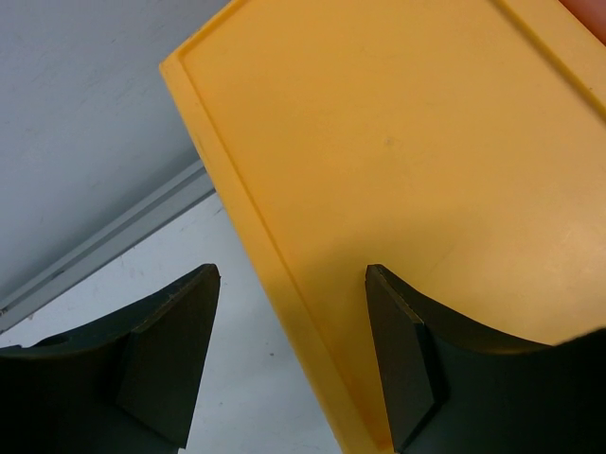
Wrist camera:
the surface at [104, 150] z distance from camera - 361 mm
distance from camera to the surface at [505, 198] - 136 mm
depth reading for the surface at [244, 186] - 172 mm
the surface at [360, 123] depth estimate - 159 mm
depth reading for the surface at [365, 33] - 164 mm
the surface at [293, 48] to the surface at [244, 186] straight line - 70 mm
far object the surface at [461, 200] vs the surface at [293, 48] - the surface at [293, 48]
